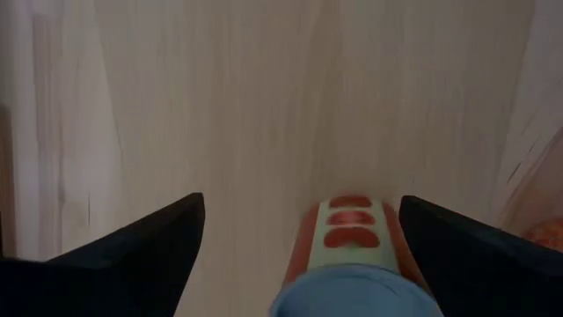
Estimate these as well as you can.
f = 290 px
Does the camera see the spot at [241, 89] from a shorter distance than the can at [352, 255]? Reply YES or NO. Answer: NO
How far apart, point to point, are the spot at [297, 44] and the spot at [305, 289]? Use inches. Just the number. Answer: 4.0
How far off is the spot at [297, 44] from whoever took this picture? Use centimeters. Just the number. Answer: 12.9
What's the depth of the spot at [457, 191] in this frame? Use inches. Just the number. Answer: 5.2
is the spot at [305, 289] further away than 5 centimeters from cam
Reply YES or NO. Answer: YES
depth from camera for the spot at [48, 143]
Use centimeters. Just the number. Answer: 22.4
